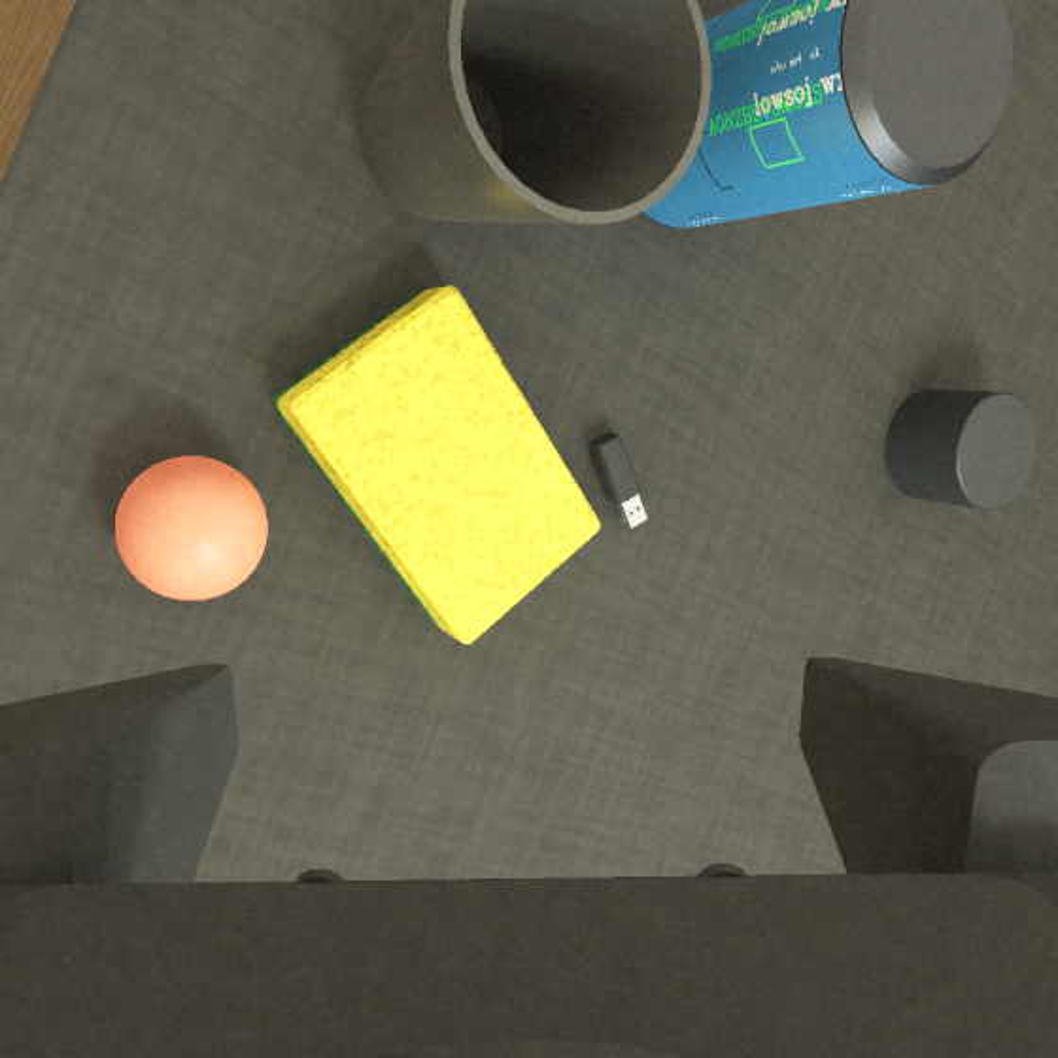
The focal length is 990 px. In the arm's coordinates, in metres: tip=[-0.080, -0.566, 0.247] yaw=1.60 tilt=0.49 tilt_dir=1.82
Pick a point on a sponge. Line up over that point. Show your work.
Sponge: pixel (441, 461)
Spot straight below the gripper: (251, 523)
Gap right in the image ~ 0.064 m
Gap up in the image ~ 0.012 m
Image right, in the arm's axes = (cos(yaw), sin(yaw)) = (cos(1.60), sin(1.60)) = (-0.029, 1.000)
Image up, in the arm's axes = (-sin(yaw), cos(yaw)) = (-1.000, -0.029)
Move = gap right * image right + gap up * image up = 0.064 * (-0.029, 1.000) + 0.012 * (-1.000, -0.029) = (-0.014, 0.064) m
New position = tip + move = (-0.080, -0.566) + (-0.014, 0.064) = (-0.094, -0.502) m
Distance to move = sqrt((-0.014)**2 + 0.064**2) = 0.066 m
Lined up already (within 0.02 m)? 0.066 >= 0.02, so no
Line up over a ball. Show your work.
Ball: pixel (191, 528)
Spot straight below the gripper: (251, 523)
Gap right in the image ~ -0.017 m
Gap up in the image ~ 0.000 m
Image right, in the arm's axes = (cos(yaw), sin(yaw)) = (cos(1.60), sin(1.60)) = (-0.029, 1.000)
Image up, in the arm's axes = (-sin(yaw), cos(yaw)) = (-1.000, -0.029)
Move = gap right * image right + gap up * image up = -0.017 * (-0.029, 1.000) + 0.000 * (-1.000, -0.029) = (0.000, -0.017) m
New position = tip + move = (-0.080, -0.566) + (0.000, -0.017) = (-0.080, -0.583) m
Distance to move = sqrt(0.000**2 + (-0.017)**2) = 0.017 m
Lined up already (within 0.02 m)? 0.017 < 0.02, so yes
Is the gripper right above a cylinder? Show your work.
Cylinder: pixel (960, 446)
Spot straight below the gripper: (251, 523)
Gap right in the image ~ 0.296 m
Gap up in the image ~ 0.005 m
Image right, in the arm's axes = (cos(yaw), sin(yaw)) = (cos(1.60), sin(1.60)) = (-0.029, 1.000)
Image up, in the arm's axes = (-sin(yaw), cos(yaw)) = (-1.000, -0.029)
Move = gap right * image right + gap up * image up = 0.296 * (-0.029, 1.000) + 0.005 * (-1.000, -0.029) = (-0.014, 0.296) m
New position = tip + move = (-0.080, -0.566) + (-0.014, 0.296) = (-0.094, -0.270) m
Distance to move = sqrt((-0.014)**2 + 0.296**2) = 0.296 m
Lined up (within 0.02 m)? 0.296 >= 0.02, so no
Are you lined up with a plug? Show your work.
Plug: pixel (618, 477)
Spot straight below the gripper: (251, 523)
Gap right in the image ~ 0.142 m
Gap up in the image ~ 0.000 m
Image right, in the arm's axes = (cos(yaw), sin(yaw)) = (cos(1.60), sin(1.60)) = (-0.029, 1.000)
Image up, in the arm's axes = (-sin(yaw), cos(yaw)) = (-1.000, -0.029)
Move = gap right * image right + gap up * image up = 0.142 * (-0.029, 1.000) + 0.000 * (-1.000, -0.029) = (-0.004, 0.142) m
New position = tip + move = (-0.080, -0.566) + (-0.004, 0.142) = (-0.084, -0.424) m
Distance to move = sqrt((-0.004)**2 + 0.142**2) = 0.142 m
Lined up (within 0.02 m)? 0.142 >= 0.02, so no
